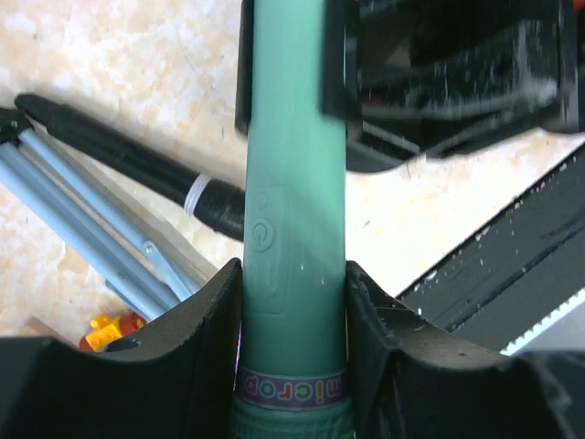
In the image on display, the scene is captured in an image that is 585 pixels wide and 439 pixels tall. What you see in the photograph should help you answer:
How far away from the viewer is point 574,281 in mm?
388

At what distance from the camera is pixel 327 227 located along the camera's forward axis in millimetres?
119

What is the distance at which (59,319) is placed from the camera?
1.303 feet

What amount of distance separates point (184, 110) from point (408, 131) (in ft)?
0.771

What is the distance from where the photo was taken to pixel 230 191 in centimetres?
33.7

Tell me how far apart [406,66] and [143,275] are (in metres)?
0.284

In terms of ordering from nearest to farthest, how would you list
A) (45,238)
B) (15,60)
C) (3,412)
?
(3,412) → (15,60) → (45,238)

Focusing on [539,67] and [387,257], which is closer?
[539,67]

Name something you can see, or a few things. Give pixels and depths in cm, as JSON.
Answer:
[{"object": "pole", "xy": [73, 215], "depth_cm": 33.6}, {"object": "green mic", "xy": [292, 137], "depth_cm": 11.8}, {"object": "black mic", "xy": [128, 160], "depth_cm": 32.9}]

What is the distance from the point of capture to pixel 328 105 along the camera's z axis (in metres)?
0.120

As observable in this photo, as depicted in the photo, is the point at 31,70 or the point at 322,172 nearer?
the point at 322,172

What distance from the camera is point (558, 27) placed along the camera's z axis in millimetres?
119

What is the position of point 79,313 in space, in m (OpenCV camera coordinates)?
(-0.214, 0.094, 0.396)

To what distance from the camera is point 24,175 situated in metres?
0.329

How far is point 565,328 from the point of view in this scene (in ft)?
1.320

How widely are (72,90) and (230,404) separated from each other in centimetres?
34.1

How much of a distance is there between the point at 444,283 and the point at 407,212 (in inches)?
3.27

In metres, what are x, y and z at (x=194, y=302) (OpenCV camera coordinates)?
(-0.025, 0.021, 0.102)
